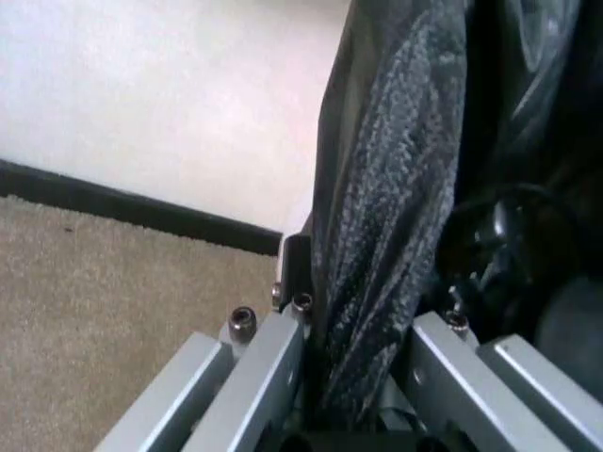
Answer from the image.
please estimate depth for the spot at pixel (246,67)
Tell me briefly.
The spot at pixel (246,67) lies at roughly 404 mm from the camera.
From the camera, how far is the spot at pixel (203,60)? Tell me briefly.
The distance from the camera to the spot at pixel (203,60) is 388 mm.
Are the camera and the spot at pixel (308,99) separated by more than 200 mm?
yes
